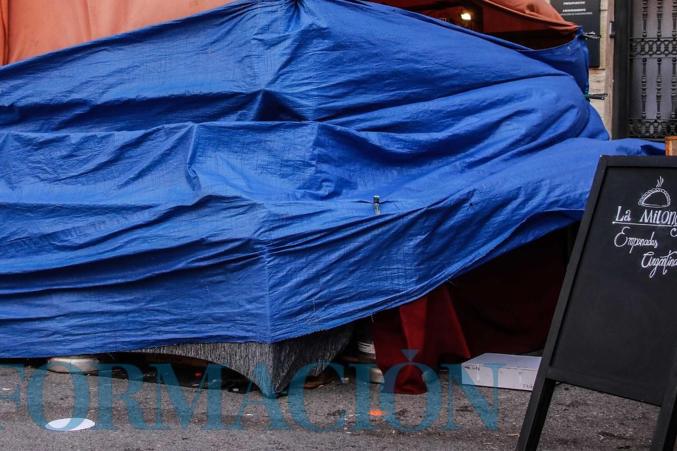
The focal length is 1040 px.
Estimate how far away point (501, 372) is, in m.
5.18
